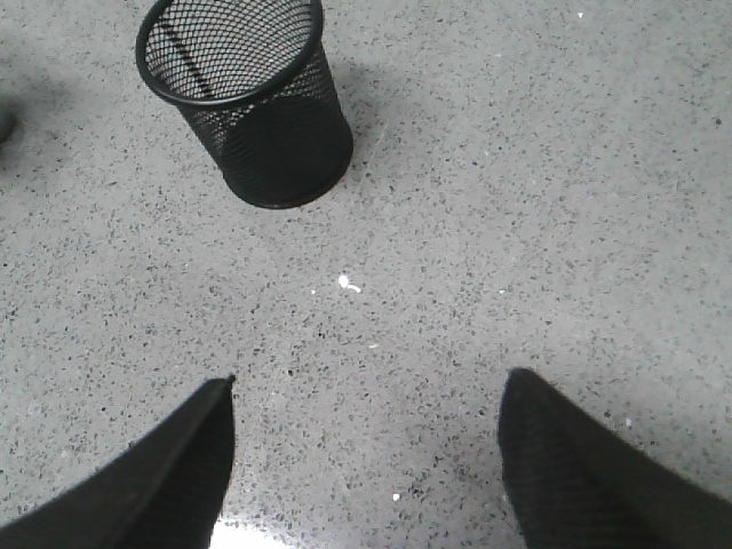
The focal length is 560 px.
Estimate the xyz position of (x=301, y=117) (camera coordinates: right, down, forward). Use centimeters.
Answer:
(-3.4, -7.1, 27.3)

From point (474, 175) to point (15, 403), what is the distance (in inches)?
10.94

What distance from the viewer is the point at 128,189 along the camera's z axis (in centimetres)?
35.1

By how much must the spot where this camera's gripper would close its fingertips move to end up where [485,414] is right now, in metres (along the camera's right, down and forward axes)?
(0.053, 0.039, 0.146)

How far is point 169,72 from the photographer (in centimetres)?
28.4

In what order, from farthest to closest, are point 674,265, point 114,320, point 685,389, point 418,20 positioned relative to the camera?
point 418,20
point 114,320
point 674,265
point 685,389

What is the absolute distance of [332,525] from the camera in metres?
0.253

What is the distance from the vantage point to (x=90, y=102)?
38.7 cm

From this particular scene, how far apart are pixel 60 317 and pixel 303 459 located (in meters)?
0.165

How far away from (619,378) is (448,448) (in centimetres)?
8.6

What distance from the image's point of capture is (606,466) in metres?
0.077

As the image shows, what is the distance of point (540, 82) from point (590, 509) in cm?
30.9

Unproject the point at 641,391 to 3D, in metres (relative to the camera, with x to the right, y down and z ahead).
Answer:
(0.124, 0.059, 0.258)

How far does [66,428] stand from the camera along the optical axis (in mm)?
290

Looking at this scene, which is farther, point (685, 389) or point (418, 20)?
point (418, 20)

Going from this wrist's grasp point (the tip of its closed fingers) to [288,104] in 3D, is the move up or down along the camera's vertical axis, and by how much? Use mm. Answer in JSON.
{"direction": "up", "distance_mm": 105}

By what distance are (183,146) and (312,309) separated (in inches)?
5.71

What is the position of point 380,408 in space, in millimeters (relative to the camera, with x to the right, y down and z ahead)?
(5, 71, 271)

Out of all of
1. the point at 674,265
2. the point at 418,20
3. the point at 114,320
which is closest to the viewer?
the point at 674,265

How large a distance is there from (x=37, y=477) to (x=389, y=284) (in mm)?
201

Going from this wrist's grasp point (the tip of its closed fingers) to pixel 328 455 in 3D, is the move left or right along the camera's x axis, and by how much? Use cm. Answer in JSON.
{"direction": "left", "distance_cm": 2.0}

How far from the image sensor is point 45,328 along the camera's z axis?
0.317 meters

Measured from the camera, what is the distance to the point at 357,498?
0.840 feet

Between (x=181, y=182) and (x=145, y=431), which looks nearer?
(x=145, y=431)

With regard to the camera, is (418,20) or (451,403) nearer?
(451,403)

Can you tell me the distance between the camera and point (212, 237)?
1.071ft

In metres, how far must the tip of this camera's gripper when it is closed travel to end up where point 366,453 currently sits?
0.157
